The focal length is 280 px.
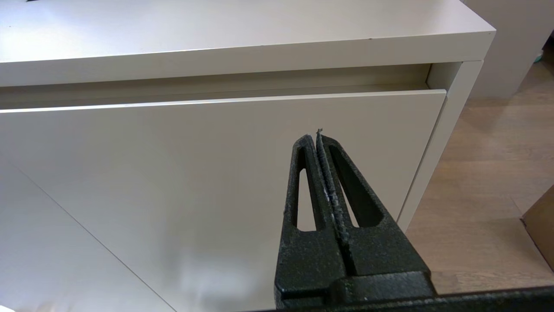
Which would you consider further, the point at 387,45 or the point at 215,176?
the point at 215,176

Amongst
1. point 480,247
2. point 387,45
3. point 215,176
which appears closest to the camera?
point 387,45

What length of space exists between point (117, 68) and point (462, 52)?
0.261 m

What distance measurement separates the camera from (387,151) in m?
0.262

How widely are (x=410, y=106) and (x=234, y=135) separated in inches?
5.96

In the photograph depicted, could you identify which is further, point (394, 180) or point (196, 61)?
point (394, 180)

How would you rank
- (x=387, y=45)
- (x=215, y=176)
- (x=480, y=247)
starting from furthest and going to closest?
(x=480, y=247) → (x=215, y=176) → (x=387, y=45)

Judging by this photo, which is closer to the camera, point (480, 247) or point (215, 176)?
point (215, 176)

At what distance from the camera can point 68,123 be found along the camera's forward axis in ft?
0.793

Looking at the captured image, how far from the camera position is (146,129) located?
0.801ft

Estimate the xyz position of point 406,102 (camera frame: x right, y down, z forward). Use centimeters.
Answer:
(10.4, -4.6, 22.7)

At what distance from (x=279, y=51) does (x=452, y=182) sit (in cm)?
109.0

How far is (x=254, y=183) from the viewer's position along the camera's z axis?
29.6 cm

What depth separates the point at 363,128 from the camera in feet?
0.798

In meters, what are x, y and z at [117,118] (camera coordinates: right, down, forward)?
(-0.138, -0.035, 0.236)

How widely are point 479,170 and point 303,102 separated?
45.62 inches

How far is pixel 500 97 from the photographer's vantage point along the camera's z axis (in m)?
1.340

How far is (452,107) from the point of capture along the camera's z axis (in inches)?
9.13

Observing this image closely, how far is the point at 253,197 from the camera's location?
0.313 m

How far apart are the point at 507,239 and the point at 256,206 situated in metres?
0.992

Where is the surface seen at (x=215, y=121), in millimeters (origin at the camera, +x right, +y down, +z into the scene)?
(-54, -31, 238)

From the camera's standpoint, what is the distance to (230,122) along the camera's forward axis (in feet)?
0.785

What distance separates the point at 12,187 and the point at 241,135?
270 mm
